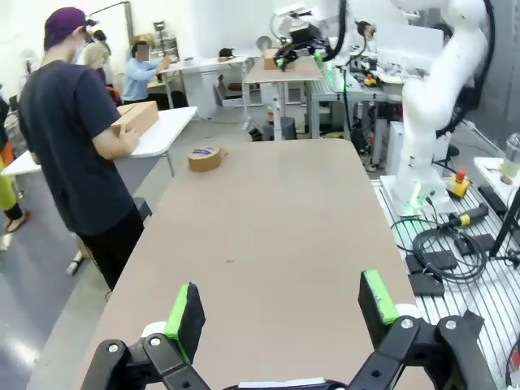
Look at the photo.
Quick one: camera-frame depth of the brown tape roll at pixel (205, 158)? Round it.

90 cm

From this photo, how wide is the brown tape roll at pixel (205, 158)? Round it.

11 cm

